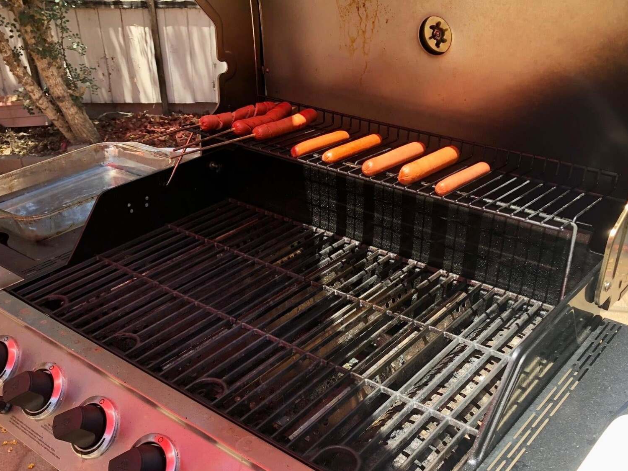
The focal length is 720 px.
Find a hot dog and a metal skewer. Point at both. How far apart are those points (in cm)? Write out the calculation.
Hot dog: pixel (233, 116), depth: about 105.8 cm
Metal skewer: pixel (216, 145), depth: about 93.7 cm
Offset across the image: about 5.9 cm
Depth offset = 105.8 - 93.7 = 12.1 cm
Distance = sqrt(offset across the image^2 + depth offset^2) = sqrt(5.9^2 + 12.1^2) = 13.5 cm
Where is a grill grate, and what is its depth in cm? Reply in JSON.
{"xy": [486, 194], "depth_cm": 83.1}
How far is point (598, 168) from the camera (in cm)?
85.6
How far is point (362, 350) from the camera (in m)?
0.803
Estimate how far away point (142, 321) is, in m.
0.824
